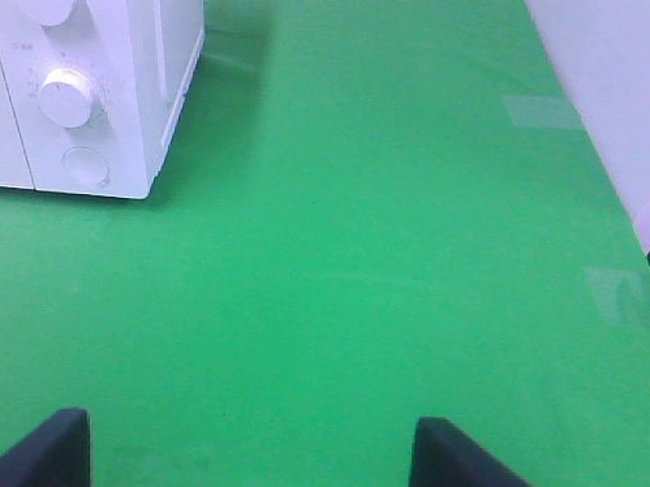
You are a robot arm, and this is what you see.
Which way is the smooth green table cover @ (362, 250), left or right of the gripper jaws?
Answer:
right
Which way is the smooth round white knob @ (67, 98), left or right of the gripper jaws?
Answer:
left
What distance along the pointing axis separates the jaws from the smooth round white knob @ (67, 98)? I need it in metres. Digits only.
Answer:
0.359
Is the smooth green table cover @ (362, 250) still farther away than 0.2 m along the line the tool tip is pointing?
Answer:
Yes
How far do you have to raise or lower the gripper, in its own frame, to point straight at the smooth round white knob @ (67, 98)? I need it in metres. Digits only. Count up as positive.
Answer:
0.035
